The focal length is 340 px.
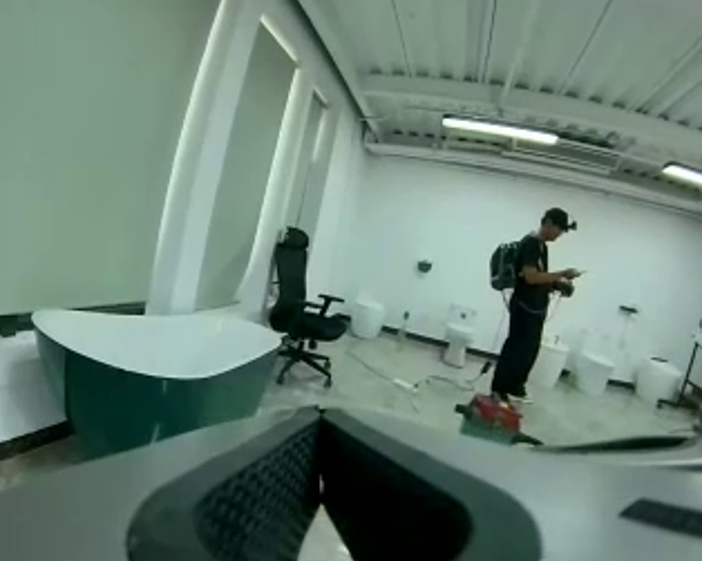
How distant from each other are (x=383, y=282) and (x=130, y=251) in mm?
3775

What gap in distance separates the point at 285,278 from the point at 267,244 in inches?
13.21

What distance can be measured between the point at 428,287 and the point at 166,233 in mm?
3772

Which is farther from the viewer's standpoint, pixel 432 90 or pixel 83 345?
pixel 432 90

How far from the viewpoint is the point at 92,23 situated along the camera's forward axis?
3.113 feet

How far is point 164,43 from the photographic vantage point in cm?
134.7

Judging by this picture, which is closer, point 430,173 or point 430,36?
point 430,36

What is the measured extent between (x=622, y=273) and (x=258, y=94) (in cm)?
497.6

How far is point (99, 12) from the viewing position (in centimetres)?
95.2

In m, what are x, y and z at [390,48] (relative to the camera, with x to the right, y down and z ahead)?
(0.403, -2.121, 2.676)

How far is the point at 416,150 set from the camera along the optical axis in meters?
4.372

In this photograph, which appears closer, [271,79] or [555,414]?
[271,79]

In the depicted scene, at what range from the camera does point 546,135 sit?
304.6cm

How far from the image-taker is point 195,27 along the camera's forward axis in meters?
1.492

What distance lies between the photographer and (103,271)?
4.741 feet

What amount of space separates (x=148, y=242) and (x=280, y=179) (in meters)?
1.328

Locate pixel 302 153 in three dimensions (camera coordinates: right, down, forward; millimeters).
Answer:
(-479, -1298, 3244)

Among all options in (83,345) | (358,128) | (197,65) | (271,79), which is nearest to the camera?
(83,345)

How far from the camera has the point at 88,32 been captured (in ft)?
3.124

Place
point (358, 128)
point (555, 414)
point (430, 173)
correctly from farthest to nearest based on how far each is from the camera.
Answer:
point (430, 173) → point (358, 128) → point (555, 414)

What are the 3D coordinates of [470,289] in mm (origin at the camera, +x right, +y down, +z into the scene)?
(1677, 141, 4666)

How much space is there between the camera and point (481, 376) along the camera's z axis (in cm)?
378.9

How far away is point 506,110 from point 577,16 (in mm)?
1309
